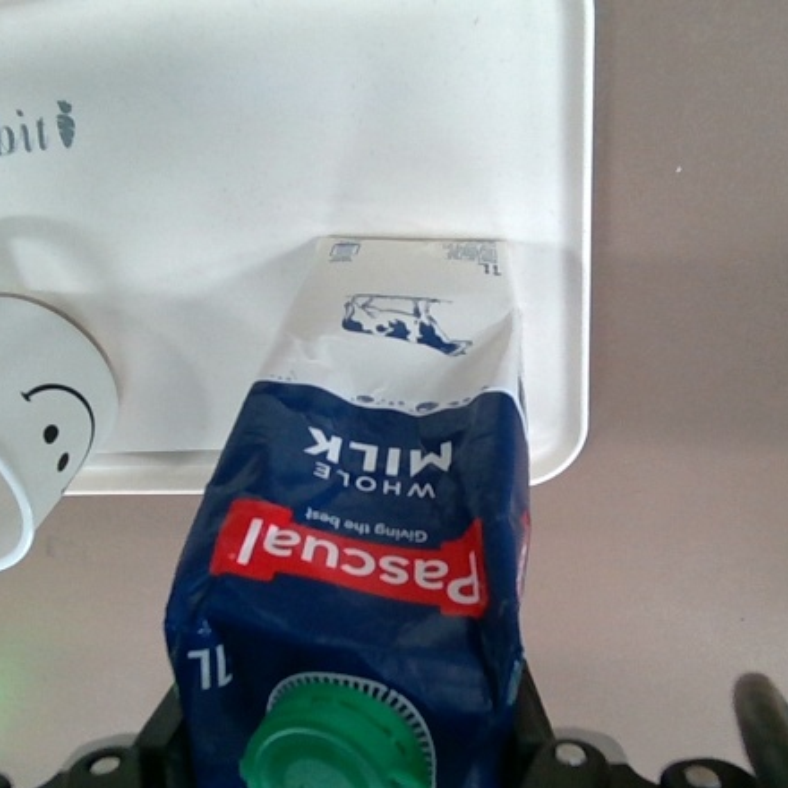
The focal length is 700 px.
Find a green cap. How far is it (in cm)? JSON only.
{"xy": [335, 774], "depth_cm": 11.2}
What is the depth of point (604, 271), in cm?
27.0
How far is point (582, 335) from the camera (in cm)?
27.8
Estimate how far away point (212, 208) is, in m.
0.28
